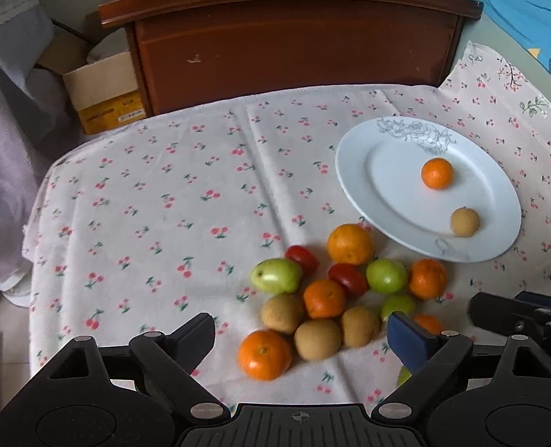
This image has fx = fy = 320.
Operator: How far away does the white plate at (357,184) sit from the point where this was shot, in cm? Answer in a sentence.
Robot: The white plate at (357,184) has a depth from the camera of 28.5 centimetres.
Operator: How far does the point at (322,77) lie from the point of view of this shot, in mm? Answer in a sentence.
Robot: The range from the camera to the point at (322,77) is 399 millimetres.
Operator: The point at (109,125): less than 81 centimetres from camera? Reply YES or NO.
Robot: YES
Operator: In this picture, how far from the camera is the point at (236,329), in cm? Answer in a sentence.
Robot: The range from the camera to the point at (236,329) is 21.6 centimetres.
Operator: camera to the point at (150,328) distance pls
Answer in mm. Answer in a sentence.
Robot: The point at (150,328) is at a depth of 215 millimetres.
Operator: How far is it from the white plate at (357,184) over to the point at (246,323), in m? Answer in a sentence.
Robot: The distance separating the white plate at (357,184) and the point at (246,323) is roughly 0.158 metres.
